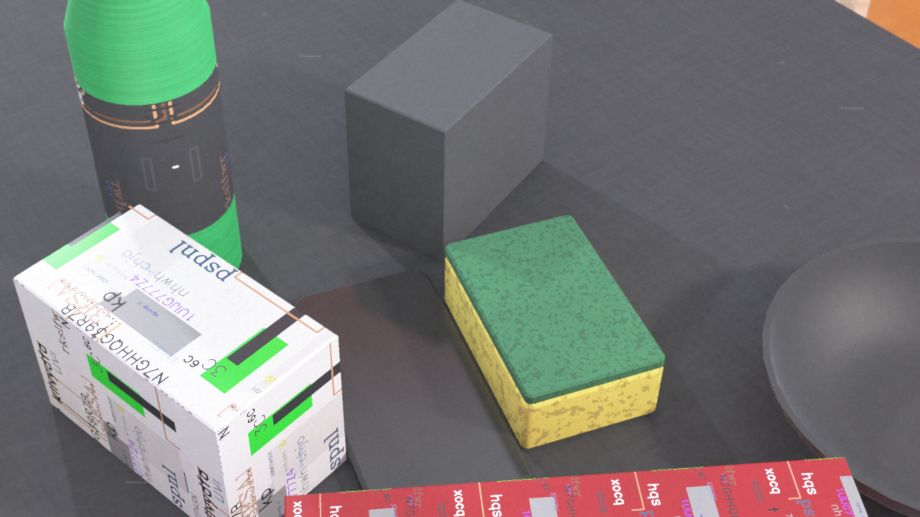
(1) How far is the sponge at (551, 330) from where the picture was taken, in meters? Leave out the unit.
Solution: 0.556
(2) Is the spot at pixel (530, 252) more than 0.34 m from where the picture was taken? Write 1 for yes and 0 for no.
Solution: 1
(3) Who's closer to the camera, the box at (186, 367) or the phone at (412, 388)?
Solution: box
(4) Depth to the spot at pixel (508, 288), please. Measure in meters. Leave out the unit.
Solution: 0.574
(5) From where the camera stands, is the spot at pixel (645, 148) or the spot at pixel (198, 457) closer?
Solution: spot at pixel (198, 457)
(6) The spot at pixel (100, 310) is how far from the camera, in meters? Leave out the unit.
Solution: 0.502
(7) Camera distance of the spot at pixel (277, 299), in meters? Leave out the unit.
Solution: 0.508
